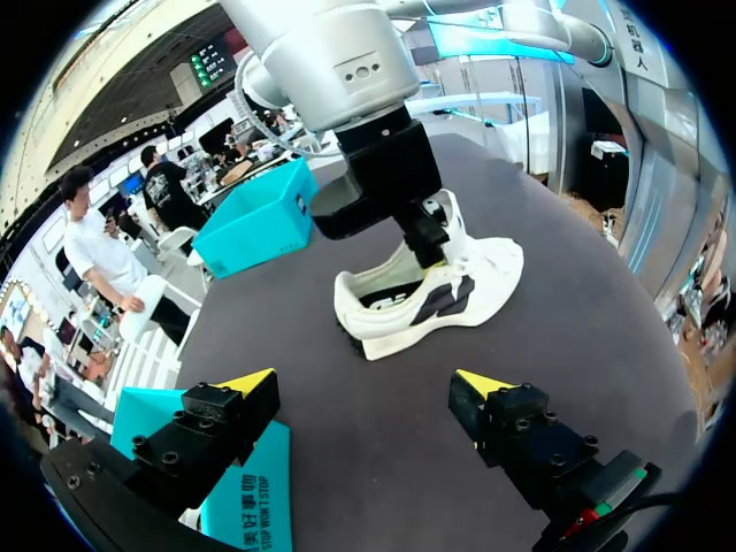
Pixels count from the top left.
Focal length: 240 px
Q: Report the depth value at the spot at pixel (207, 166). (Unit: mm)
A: 4485 millimeters
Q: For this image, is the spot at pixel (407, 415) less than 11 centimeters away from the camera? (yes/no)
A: No
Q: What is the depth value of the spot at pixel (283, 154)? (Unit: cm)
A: 190.6 centimeters
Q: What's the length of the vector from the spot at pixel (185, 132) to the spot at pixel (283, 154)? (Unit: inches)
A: 239.8 inches
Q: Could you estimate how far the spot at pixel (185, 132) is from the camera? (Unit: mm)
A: 4577 millimeters
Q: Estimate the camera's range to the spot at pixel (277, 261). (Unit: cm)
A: 57.3 centimeters
